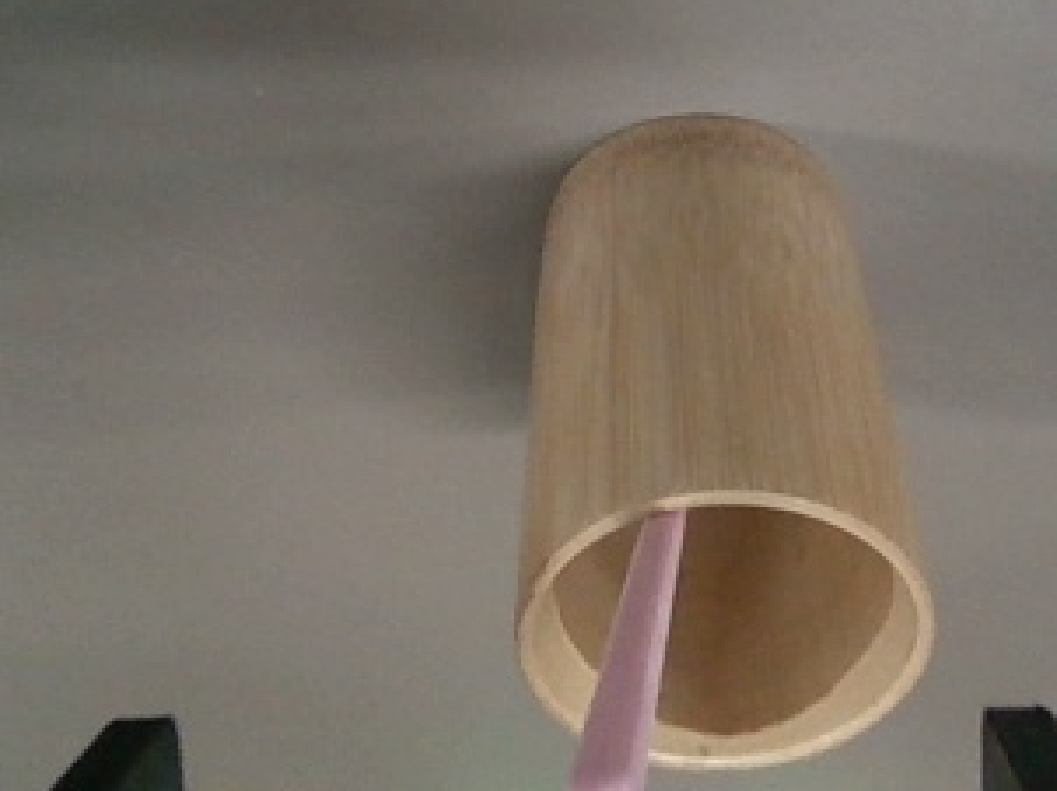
the cylinder at pixel x=708, y=362 length estimate (inches): 5.8
the cylinder at pixel x=708, y=362 observed depth (inches): 10.5
the cylinder at pixel x=708, y=362 - width (inches): 2.9
